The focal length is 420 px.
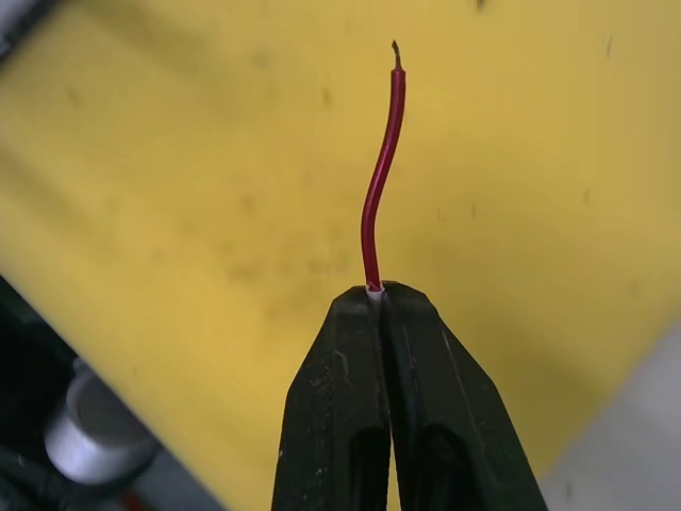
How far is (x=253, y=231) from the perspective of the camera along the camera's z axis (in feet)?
0.56

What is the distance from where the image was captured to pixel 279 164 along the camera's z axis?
171 millimetres

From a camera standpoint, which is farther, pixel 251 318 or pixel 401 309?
pixel 251 318

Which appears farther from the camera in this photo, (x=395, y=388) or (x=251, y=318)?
(x=251, y=318)

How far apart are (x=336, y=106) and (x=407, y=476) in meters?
0.14

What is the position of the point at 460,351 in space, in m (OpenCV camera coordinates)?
(0.021, 0.017, 0.073)

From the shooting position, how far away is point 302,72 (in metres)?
0.17

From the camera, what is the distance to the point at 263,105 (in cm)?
17.3

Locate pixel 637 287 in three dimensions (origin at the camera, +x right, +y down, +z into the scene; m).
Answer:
(0.113, 0.013, 0.155)

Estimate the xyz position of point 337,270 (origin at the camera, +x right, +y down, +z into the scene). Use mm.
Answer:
(-1, 7, 166)

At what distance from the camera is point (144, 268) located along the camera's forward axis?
0.574 ft

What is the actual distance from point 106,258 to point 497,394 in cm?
16.9

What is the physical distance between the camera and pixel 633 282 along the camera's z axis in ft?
0.51

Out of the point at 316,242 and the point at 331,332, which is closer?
the point at 331,332

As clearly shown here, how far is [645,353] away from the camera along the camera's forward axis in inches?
6.07

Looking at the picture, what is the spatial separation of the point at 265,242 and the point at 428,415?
0.400ft

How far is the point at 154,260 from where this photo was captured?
6.88 inches

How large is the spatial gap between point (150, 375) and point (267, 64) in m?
0.14

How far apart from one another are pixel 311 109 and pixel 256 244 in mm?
60

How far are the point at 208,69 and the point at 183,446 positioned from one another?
158 millimetres

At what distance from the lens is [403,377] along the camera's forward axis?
6.7cm
